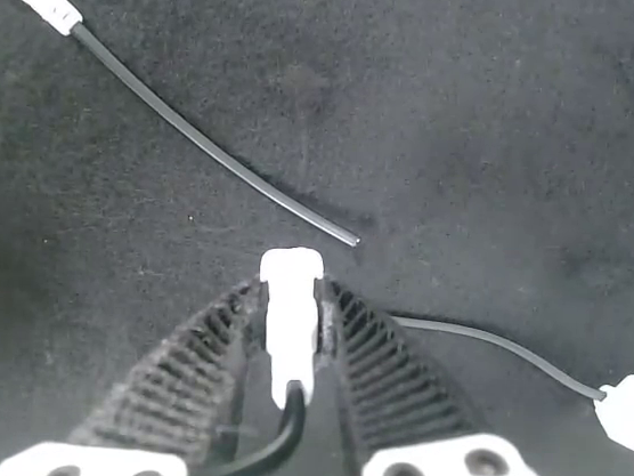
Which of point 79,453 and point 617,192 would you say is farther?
point 617,192

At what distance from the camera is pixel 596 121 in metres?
0.212

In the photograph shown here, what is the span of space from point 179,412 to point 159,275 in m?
0.140

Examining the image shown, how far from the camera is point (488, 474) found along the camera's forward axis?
7.7 centimetres

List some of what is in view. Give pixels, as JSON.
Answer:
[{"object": "black cord", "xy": [214, 148]}]

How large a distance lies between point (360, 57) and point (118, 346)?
0.524 feet

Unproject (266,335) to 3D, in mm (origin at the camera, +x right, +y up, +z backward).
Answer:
(-12, -23, -121)

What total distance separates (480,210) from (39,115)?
18.4 cm

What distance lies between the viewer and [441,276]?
0.224 m

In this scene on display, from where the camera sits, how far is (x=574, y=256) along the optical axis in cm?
22.4

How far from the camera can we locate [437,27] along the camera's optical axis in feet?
0.661

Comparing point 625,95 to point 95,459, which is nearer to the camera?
point 95,459

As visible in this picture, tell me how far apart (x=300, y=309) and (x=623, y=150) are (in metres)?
0.171

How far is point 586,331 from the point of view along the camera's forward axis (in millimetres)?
232

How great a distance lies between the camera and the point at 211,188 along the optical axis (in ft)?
0.701

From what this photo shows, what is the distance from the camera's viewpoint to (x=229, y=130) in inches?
8.21

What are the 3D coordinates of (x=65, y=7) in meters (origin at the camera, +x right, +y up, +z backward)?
(-0.092, 0.085, -0.192)
